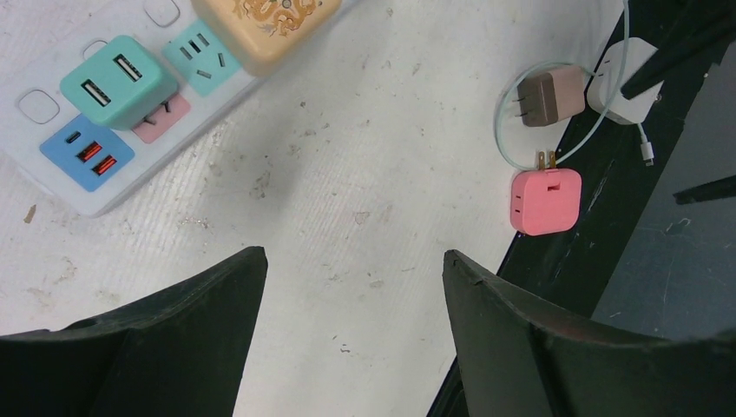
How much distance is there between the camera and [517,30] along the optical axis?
309 mm

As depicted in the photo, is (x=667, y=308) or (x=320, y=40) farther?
(x=667, y=308)

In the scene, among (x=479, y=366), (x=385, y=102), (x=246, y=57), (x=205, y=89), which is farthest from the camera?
(x=385, y=102)

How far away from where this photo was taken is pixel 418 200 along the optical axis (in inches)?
12.23

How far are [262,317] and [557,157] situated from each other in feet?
0.968

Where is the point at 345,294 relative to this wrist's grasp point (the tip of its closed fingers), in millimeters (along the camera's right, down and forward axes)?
(-12, 50, 157)

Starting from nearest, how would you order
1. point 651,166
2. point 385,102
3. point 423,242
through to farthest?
point 385,102, point 423,242, point 651,166

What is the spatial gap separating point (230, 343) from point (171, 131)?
15.5cm

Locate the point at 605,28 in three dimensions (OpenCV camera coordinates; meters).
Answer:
(0.216, -0.167, 0.334)

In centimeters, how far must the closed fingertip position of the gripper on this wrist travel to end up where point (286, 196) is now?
14.1

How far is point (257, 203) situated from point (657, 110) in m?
0.393

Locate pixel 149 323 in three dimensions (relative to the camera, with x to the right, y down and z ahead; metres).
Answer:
(-0.043, 0.022, 0.074)

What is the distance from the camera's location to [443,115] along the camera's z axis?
303 millimetres

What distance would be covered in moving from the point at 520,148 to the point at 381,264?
0.160m

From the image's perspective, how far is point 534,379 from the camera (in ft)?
0.222

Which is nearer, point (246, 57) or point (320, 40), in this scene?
point (246, 57)

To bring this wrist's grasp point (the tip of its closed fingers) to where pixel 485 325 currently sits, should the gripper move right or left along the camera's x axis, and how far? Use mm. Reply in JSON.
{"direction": "right", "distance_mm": 36}

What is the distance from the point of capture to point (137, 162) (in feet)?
0.712

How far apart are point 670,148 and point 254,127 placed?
41.1cm

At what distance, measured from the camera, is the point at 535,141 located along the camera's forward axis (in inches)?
13.15

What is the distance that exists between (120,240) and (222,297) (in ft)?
0.616

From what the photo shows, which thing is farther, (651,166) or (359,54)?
(651,166)

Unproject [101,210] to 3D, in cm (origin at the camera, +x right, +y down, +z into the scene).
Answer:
(-15.4, -0.1, 21.8)

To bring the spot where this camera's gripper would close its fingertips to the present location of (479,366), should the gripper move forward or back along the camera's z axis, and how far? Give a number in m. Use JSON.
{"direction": "back", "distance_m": 0.049}

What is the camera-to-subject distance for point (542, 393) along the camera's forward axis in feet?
0.212

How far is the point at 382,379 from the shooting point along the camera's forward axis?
1.092 ft

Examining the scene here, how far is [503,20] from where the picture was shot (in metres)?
0.303
